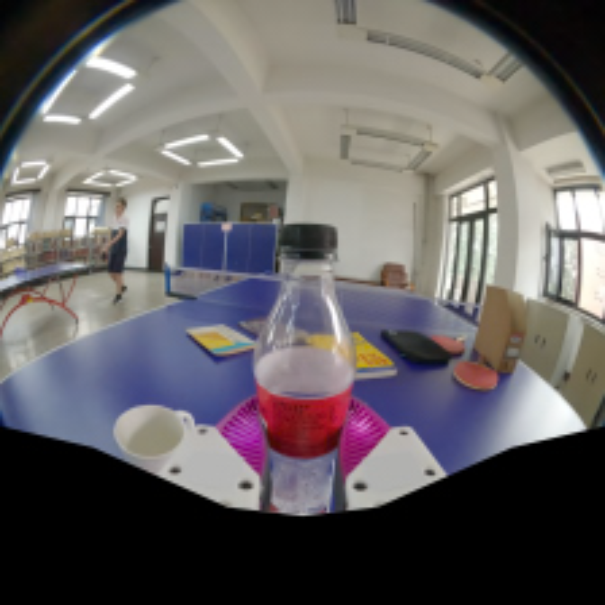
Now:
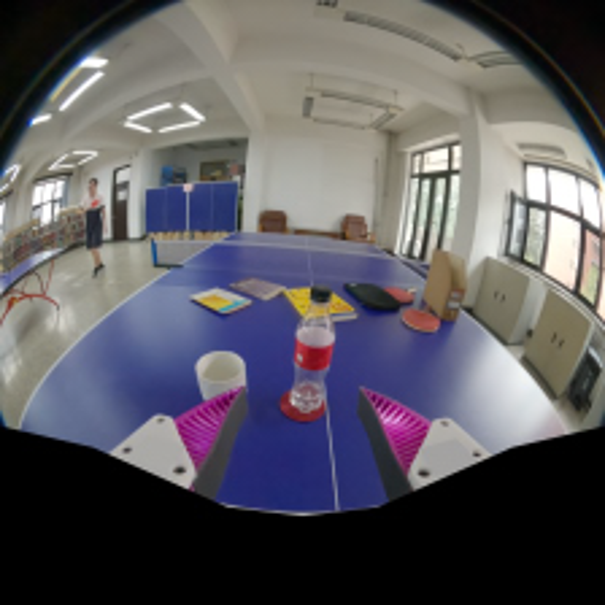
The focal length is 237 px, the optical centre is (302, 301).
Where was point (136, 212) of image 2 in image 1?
[173, 245]
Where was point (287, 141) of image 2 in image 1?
[326, 185]
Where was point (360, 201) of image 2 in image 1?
[400, 249]
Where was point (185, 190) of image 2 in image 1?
[223, 229]
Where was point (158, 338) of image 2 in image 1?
[129, 371]
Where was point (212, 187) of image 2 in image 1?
[250, 228]
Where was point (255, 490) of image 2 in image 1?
out of view
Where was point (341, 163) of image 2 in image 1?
[380, 208]
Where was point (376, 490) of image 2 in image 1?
out of view
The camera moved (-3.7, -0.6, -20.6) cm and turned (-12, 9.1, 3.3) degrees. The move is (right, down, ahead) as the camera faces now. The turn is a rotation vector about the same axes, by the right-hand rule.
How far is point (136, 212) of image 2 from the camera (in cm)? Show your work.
In image 1: (173, 245)
Lens distortion: too large to triangulate
Depth by eye ≈ 567.1 cm
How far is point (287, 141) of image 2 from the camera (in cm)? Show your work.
In image 1: (326, 185)
Lens distortion: too large to triangulate
Depth by eye ≈ 525.6 cm
